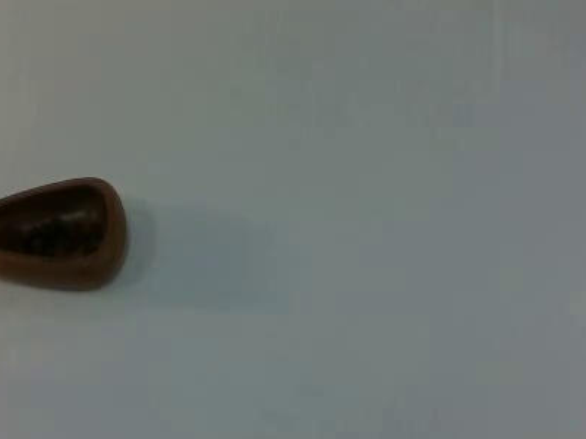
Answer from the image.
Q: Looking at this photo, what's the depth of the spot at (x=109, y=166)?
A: Looks like 576 millimetres.
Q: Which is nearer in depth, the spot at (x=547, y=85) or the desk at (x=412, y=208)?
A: The desk at (x=412, y=208), it seems.
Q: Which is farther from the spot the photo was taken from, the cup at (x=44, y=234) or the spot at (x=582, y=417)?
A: The cup at (x=44, y=234) sits farther back.
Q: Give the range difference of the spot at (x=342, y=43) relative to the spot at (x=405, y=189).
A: Roughly 110 millimetres.
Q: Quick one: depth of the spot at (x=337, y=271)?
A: Estimated at 511 millimetres.
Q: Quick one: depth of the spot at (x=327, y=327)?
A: The camera is 482 millimetres from the spot at (x=327, y=327).
